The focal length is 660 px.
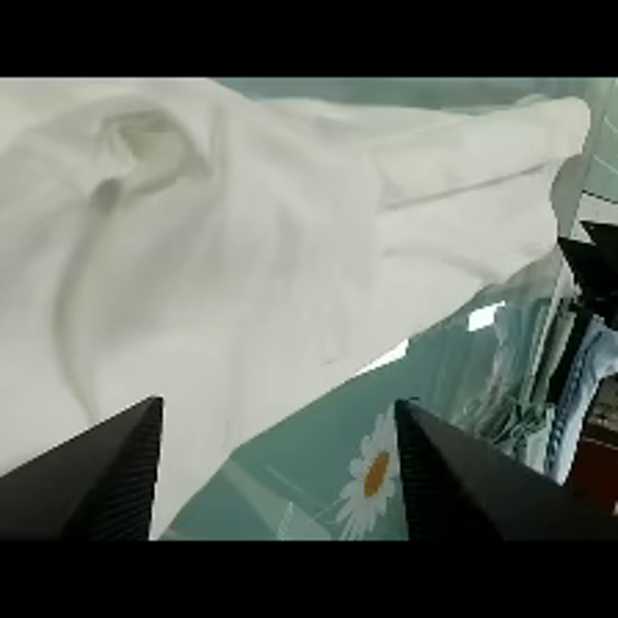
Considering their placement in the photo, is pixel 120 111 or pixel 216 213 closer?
pixel 120 111

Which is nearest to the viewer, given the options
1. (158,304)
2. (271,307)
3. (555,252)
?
(158,304)

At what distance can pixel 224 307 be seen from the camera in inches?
11.62

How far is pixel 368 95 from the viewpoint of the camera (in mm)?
342

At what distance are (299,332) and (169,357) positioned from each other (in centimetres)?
10.1

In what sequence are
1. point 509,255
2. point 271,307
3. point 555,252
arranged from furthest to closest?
point 555,252 > point 509,255 > point 271,307

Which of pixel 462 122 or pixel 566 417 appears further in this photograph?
pixel 566 417

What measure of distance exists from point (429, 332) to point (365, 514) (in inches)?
6.00

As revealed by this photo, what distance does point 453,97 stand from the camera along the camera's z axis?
0.432 metres

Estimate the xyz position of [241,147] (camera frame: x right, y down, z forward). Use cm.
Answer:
(-1.9, -7.1, 27.2)

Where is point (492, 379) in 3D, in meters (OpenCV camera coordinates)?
(0.230, 0.067, 0.744)

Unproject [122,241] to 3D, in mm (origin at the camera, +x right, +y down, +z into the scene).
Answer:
(-58, -28, 234)

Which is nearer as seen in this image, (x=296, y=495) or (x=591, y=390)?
(x=296, y=495)

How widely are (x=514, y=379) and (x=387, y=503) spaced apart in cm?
35.7

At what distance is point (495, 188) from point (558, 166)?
19.9cm

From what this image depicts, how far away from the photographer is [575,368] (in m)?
0.969

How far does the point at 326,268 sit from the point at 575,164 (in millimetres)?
546

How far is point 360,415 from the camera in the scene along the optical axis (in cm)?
45.6

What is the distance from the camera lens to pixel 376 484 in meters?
0.523

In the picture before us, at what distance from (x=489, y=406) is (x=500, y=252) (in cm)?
23.3

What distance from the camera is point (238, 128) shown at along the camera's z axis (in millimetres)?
267

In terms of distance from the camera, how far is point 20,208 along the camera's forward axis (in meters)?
0.197

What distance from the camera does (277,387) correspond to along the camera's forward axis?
35.3 centimetres
